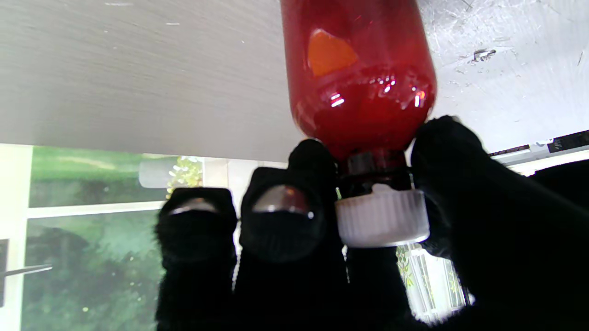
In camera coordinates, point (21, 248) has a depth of 0.285 meters.
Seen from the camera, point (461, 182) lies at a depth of 0.068 meters.
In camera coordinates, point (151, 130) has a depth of 0.309 meters.
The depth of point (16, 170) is 0.293 meters.
